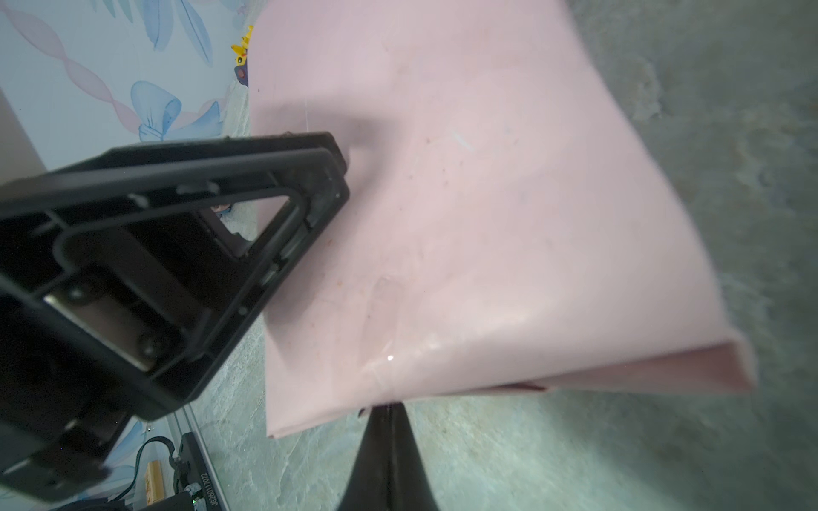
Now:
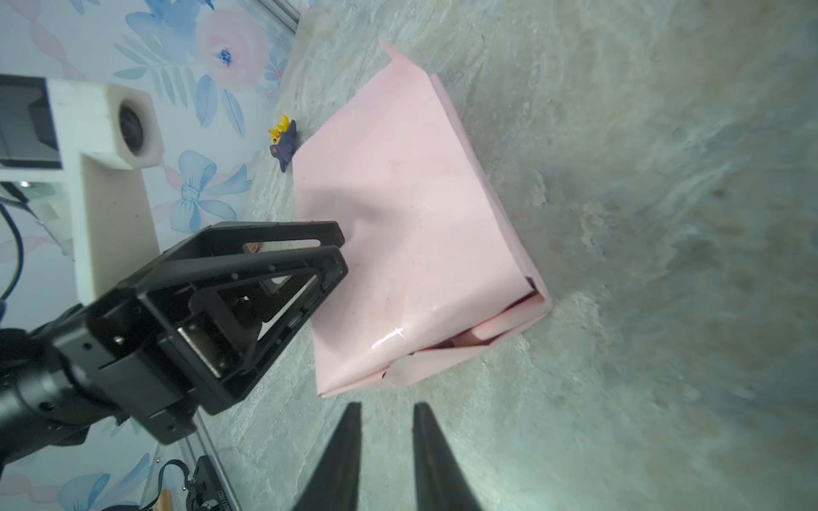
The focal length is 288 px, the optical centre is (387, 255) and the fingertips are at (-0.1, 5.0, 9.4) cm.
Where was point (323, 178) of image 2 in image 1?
[285, 89]
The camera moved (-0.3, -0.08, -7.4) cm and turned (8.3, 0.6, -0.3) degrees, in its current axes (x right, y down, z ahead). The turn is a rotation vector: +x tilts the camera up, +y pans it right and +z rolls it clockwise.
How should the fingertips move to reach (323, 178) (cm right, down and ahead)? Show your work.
In image 1: (285, 89)
Lens distortion: small
With the camera's turn undone = (285, 89) rotated by (-8.3, -0.6, 0.3) degrees = (289, 140)
Shift in y = 140 - 178 = -38 px
Pixels from centre = 140 - 255 = -115 px
Depth = (focal length · move down - pixels from centre · move ahead) / shift = (288 · (-0.08) - (-115) · (-7.4)) / (-38) = (-23.04 - 851) / (-38) = -874.04 / (-38) = 23.0 cm
Right of the camera ≈ -5.1 cm
Down from the camera ≈ -5.8 cm
From the fingertips = (right, down, depth) - fingertips = (-5.1, -5.8, 23.0) - (-0.1, 5.0, 9.4) = (-5.0, -10.8, 13.6) cm
Would closing now pinch that exact spot? no
